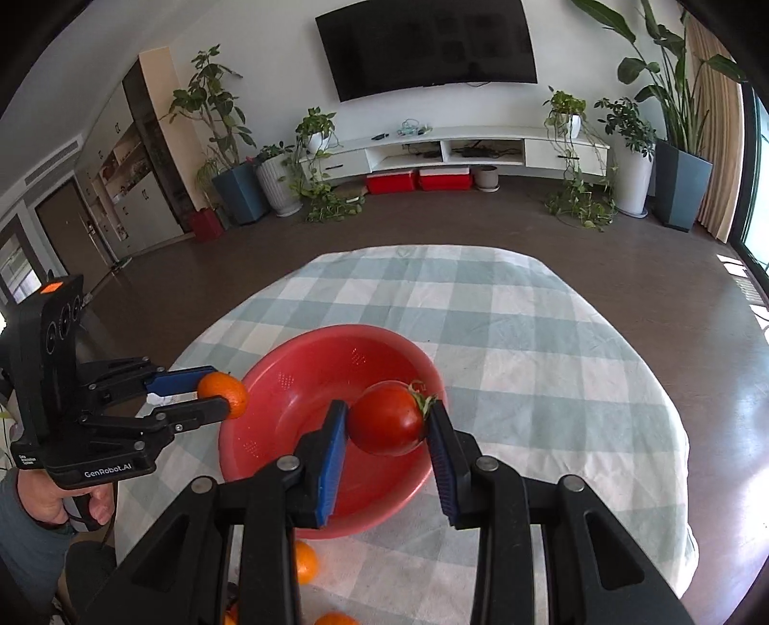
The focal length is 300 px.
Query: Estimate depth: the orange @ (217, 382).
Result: 17.5 cm.
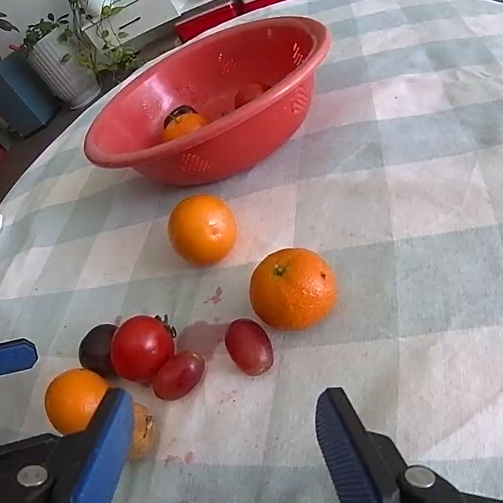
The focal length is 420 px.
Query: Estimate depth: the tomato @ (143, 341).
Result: 19.4 cm.
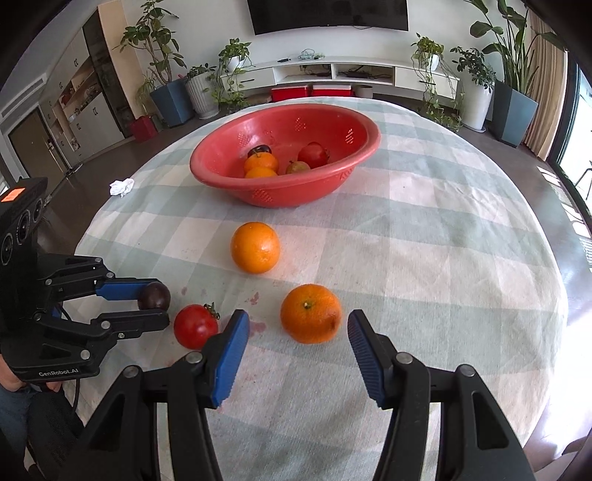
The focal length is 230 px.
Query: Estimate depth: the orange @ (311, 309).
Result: 12.7 cm.
